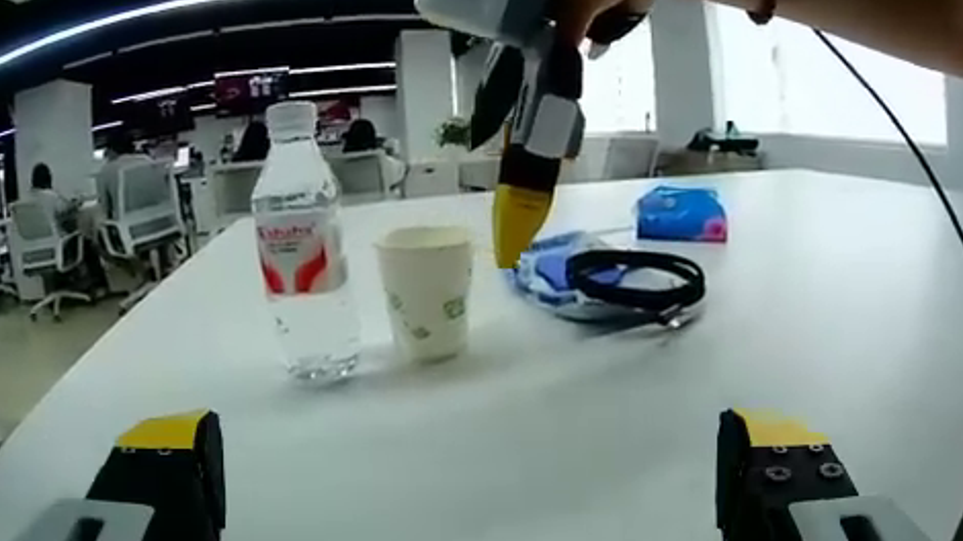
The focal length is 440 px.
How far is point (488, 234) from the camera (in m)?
0.67
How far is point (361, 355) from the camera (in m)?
0.29
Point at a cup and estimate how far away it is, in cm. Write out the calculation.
Location: (427, 263)
Edge pixels: (386, 294), (468, 294)
Apparent size = 468 − 386 = 82 px
True size ≈ 5.4 cm
Depth = focal length × true size ÷ apparent size = 440 × 5.4 ÷ 82 = 29.0 cm
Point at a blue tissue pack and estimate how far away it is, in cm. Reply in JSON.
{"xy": [673, 212], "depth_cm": 57.7}
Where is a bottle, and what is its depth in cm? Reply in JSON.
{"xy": [294, 197], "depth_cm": 23.1}
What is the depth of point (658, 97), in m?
3.39
